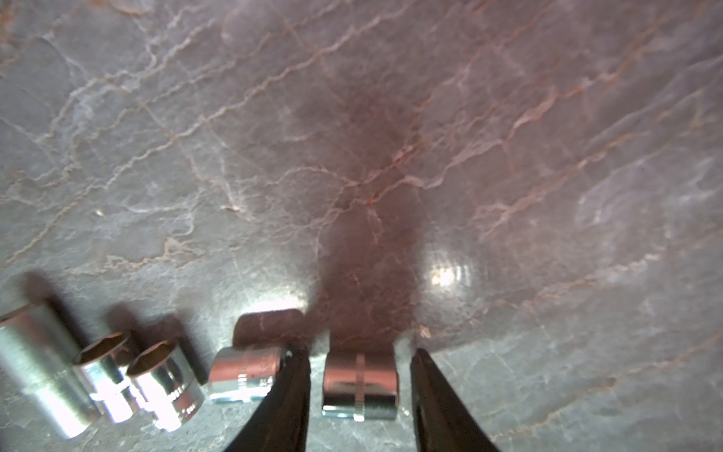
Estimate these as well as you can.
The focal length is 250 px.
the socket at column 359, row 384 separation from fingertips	0.01 m.
